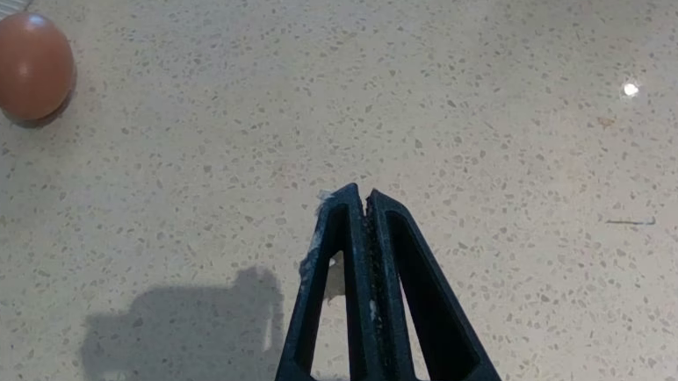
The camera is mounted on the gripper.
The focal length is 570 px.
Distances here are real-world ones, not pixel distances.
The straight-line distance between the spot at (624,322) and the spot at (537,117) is 12.0 cm.
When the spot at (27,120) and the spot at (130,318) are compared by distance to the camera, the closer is the spot at (130,318).
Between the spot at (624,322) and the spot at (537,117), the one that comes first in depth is the spot at (624,322).
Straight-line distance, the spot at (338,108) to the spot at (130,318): 15.9 cm.
